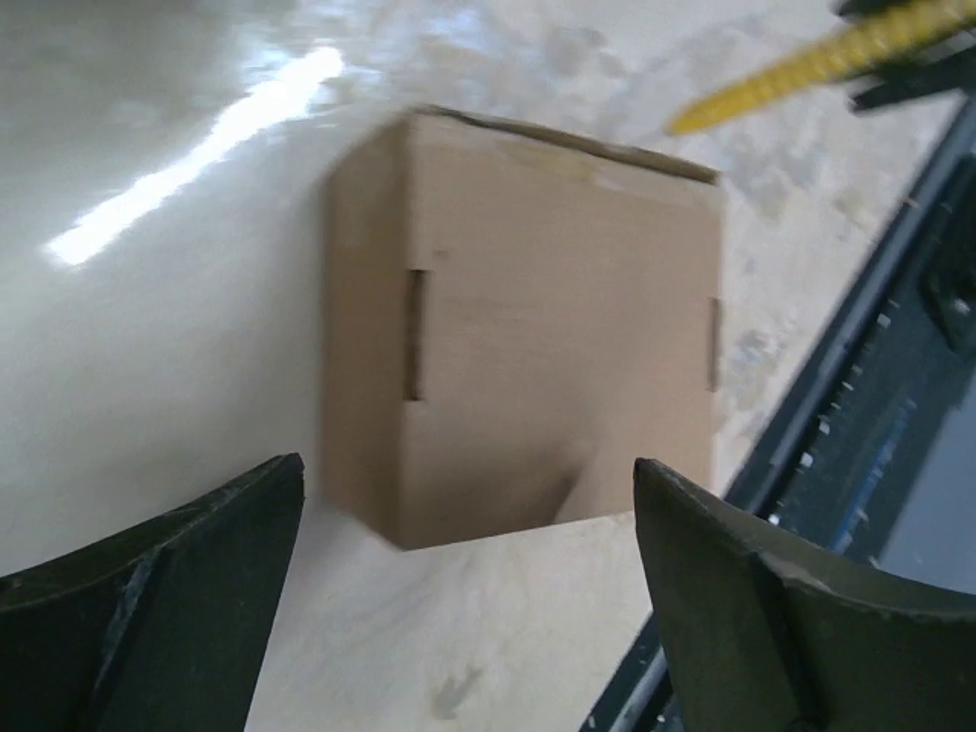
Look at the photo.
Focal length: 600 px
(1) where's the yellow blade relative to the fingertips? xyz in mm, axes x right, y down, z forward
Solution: (93, -96, -25)
